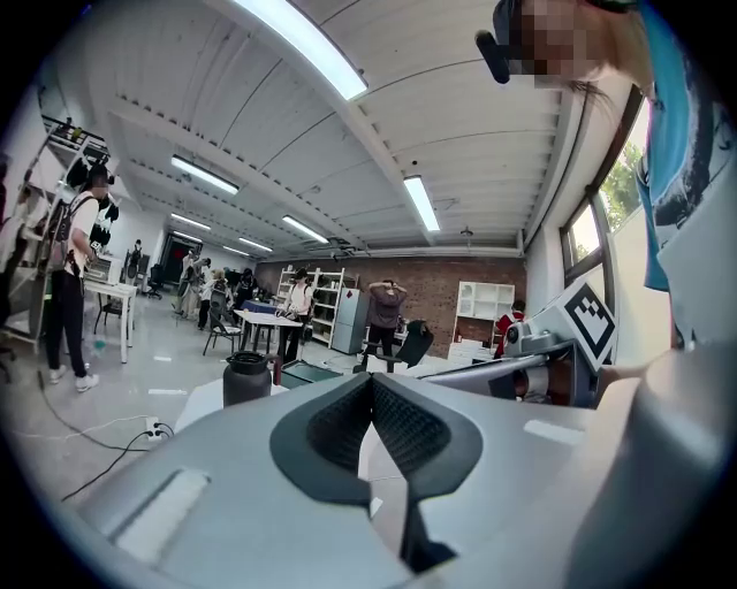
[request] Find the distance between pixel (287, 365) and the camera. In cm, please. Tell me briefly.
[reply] The camera sees pixel (287, 365) at a depth of 68.2 cm.
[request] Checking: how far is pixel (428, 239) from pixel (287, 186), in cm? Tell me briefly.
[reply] Pixel (428, 239) and pixel (287, 186) are 286.3 cm apart.
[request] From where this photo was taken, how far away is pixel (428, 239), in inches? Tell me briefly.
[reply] Measured from the camera, pixel (428, 239) is 133.6 in away.
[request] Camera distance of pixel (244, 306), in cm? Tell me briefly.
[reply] The distance between the lens and pixel (244, 306) is 322.9 cm.
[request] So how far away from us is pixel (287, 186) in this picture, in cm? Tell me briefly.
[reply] Pixel (287, 186) lies at roughly 259.0 cm from the camera.
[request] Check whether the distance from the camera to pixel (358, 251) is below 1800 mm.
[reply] nope
